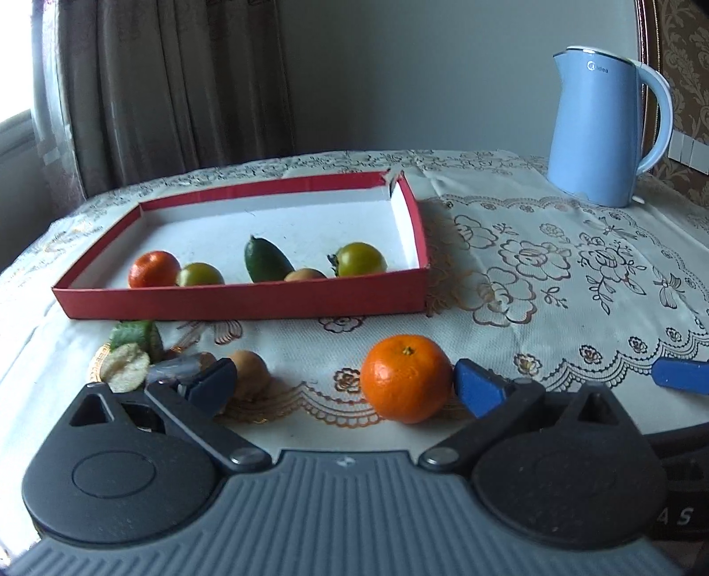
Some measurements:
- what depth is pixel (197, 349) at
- Approximately 198 millimetres.
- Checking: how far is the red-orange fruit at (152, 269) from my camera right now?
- Approximately 219 millimetres.
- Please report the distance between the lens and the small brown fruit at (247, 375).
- Approximately 158 millimetres.
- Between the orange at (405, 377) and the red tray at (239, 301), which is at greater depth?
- The red tray.
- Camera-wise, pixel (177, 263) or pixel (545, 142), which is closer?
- Pixel (177, 263).
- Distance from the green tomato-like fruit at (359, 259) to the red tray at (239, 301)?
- Approximately 83 millimetres.
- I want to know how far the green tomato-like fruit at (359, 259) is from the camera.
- Approximately 219 millimetres.
